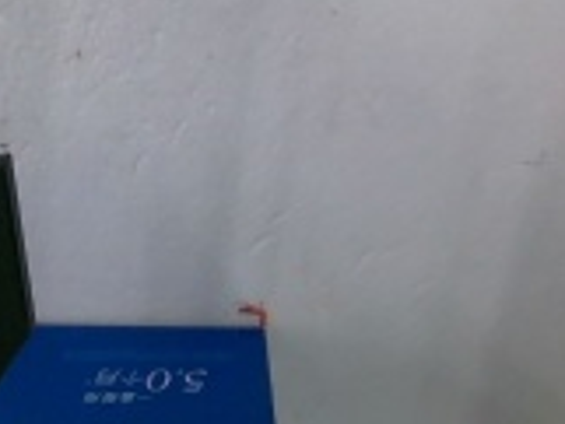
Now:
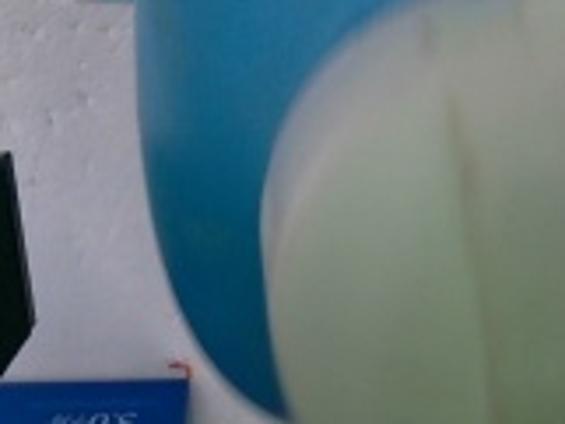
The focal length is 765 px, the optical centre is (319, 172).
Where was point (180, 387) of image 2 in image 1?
[257, 337]
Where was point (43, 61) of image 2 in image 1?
out of view
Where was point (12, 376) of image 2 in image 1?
[38, 316]
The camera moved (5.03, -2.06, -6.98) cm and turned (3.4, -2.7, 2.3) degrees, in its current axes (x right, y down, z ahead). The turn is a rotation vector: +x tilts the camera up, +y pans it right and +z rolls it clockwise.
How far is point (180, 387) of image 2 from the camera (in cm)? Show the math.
Same point in image 1: (257, 337)
Lens distortion: small
With the camera's turn undone = (257, 337) rotated by (-3.4, 2.7, -2.3) degrees = (300, 386)
Disparity in x = 300 - 180 = 120 px
Pixels from centre = 300 - 319 = -19 px
Depth = (focal length * move right - pixels from centre * move ahead) / disparity = (765 * 5.03 - (-19) * (-6.98)) / 120 = (3847.95 - 132.62) / 120 = 3715.33 / 120 = 31.0 cm
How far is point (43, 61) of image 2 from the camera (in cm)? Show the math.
Same point in image 1: out of view, so can't triangulate
Estimated depth: about 27.4 cm
